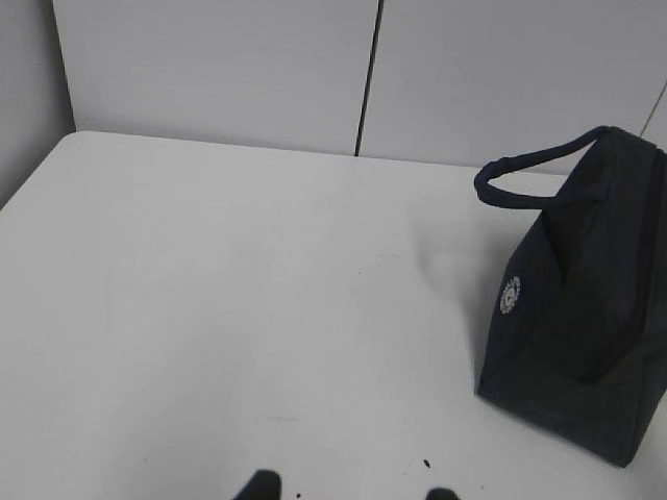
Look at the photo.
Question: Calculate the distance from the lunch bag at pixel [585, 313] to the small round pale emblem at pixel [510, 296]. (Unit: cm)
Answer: 8

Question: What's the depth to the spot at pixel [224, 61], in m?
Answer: 0.60

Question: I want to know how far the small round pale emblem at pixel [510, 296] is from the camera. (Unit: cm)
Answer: 40

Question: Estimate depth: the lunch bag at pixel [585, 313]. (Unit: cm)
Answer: 32

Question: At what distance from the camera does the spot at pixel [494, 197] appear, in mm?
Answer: 385

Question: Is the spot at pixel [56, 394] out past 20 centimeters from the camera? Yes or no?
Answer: yes

